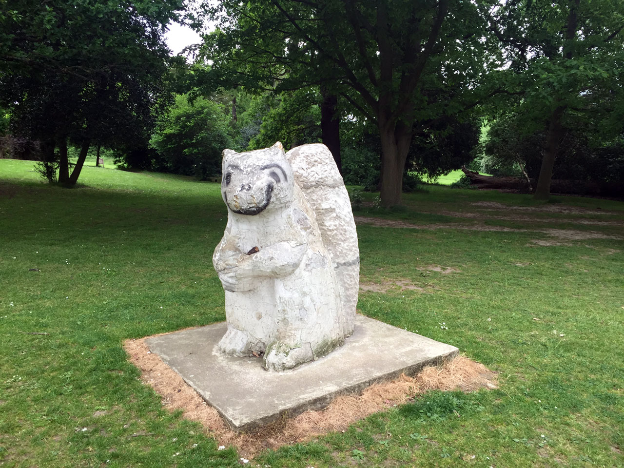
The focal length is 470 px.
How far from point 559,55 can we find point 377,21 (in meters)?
6.66

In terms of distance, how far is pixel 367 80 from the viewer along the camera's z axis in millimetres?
18109

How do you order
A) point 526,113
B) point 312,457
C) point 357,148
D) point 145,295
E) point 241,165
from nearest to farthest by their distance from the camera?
point 312,457, point 241,165, point 145,295, point 526,113, point 357,148

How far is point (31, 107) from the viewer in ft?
60.5

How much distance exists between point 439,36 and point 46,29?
1170cm

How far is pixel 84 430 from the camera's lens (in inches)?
144

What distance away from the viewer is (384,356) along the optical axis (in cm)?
474

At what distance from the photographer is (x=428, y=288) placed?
8336 mm

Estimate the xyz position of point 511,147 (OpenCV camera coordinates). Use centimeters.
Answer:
(1232, -531, 2881)

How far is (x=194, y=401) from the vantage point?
4008 mm

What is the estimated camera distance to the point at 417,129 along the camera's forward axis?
18375 millimetres

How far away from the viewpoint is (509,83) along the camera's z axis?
1484cm

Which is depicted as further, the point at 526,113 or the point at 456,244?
the point at 526,113

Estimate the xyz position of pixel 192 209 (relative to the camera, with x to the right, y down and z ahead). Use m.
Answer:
(-4.51, -0.93, 17.58)

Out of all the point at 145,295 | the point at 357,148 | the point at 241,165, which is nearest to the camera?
the point at 241,165

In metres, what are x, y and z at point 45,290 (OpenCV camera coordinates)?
(-4.19, 0.88, 7.32)

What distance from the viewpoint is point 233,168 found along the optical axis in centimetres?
421

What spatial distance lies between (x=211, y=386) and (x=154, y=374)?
810mm

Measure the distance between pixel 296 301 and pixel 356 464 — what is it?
1.54 m

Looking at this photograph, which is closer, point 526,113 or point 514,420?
point 514,420

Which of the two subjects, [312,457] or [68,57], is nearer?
[312,457]

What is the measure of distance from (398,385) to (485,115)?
2356 centimetres

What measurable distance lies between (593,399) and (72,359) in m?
5.19
